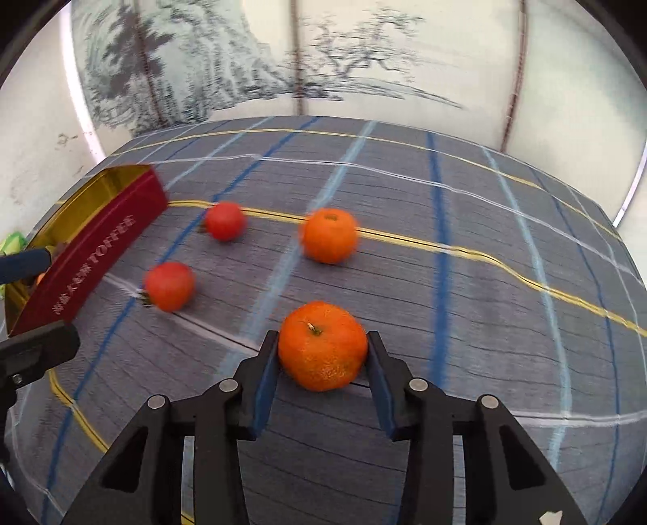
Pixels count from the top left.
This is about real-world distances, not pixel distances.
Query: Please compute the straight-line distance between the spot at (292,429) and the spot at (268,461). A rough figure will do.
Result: 2 centimeters
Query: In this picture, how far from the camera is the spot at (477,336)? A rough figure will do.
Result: 13 centimeters
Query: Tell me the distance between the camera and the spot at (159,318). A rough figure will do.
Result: 14 centimeters
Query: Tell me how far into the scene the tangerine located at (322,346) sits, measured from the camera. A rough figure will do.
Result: 9 centimeters
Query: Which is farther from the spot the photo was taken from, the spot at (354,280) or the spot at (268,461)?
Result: the spot at (354,280)
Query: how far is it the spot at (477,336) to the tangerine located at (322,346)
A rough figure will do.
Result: 10 centimeters
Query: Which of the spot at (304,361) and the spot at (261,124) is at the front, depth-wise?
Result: the spot at (304,361)
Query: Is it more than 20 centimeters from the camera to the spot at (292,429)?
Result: no
